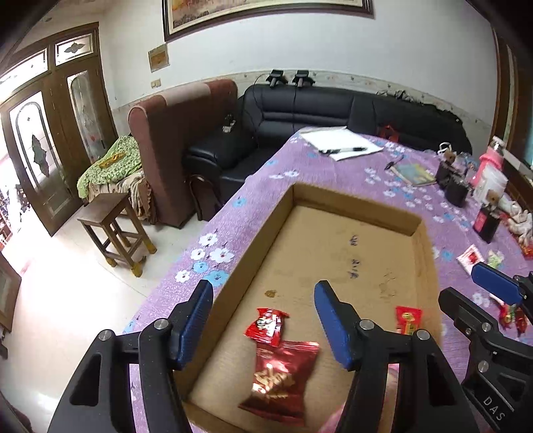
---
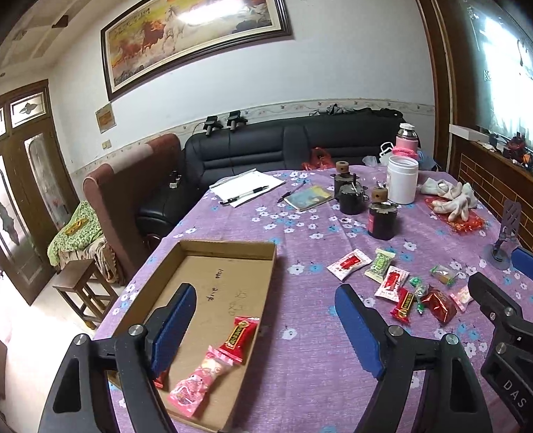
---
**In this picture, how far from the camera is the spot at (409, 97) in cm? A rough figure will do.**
129

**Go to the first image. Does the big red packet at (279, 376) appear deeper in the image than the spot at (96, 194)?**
nope

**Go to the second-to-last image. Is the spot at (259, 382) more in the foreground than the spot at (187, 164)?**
yep

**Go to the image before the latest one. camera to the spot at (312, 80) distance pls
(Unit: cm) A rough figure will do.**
121

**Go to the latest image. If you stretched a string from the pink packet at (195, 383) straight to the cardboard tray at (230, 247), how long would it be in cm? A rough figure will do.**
25

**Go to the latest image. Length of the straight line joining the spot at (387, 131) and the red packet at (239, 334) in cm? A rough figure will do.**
160

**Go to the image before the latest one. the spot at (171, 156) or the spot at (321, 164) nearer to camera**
spot at (321, 164)

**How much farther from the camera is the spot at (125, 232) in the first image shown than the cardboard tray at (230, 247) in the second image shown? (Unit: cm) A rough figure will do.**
84

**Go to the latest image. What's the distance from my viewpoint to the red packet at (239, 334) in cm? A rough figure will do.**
24

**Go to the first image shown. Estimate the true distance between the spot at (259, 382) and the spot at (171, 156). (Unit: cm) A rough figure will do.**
125

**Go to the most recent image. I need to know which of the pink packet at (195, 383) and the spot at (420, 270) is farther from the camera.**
spot at (420, 270)

